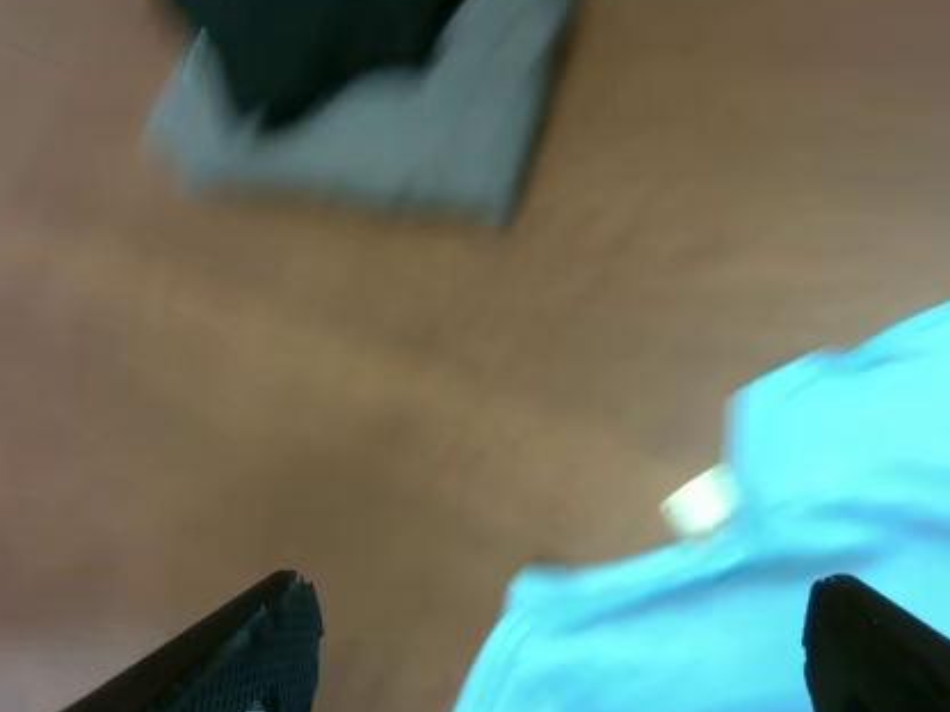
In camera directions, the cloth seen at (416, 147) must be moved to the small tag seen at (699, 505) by 0.161 m to the right, 0.206 m down and 0.069 m back.
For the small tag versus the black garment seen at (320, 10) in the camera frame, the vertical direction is down.
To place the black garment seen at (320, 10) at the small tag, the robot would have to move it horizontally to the right in the image.
